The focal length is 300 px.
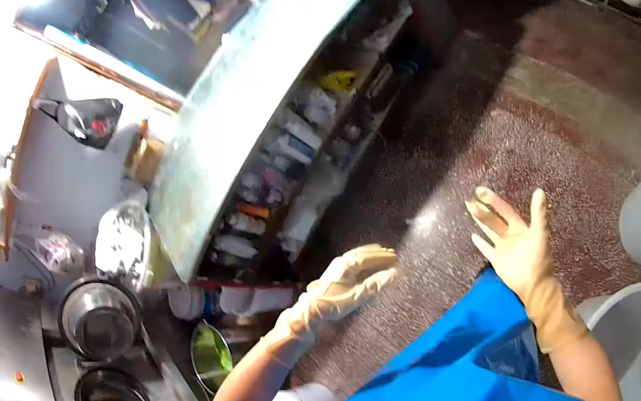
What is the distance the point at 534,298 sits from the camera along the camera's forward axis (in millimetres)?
300

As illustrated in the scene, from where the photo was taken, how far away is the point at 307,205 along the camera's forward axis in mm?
1379

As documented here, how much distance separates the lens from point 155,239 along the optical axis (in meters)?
1.591

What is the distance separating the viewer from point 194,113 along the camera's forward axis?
1.333 metres

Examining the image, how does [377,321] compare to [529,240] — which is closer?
[529,240]

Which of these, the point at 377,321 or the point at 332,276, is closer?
the point at 332,276

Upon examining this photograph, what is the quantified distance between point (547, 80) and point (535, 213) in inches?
56.97

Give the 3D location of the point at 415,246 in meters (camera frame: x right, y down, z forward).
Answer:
(0.456, 0.219, 1.373)

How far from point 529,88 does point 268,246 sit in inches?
61.83

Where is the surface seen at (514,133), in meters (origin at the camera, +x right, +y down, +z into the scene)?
(0.937, -0.348, 1.217)

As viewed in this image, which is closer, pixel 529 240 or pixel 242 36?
pixel 529 240

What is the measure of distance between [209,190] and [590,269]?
5.274 ft

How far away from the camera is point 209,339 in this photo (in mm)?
1619

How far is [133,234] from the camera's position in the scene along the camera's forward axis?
1230 millimetres

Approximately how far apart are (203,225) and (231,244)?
0.804ft

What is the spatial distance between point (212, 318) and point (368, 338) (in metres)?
1.155

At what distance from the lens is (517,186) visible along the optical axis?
115.5 centimetres

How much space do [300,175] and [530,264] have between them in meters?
1.051

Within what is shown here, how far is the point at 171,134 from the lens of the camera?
4.702 ft

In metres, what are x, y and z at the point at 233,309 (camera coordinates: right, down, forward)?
(-0.493, 0.583, 1.514)

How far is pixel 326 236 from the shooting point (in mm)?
1514
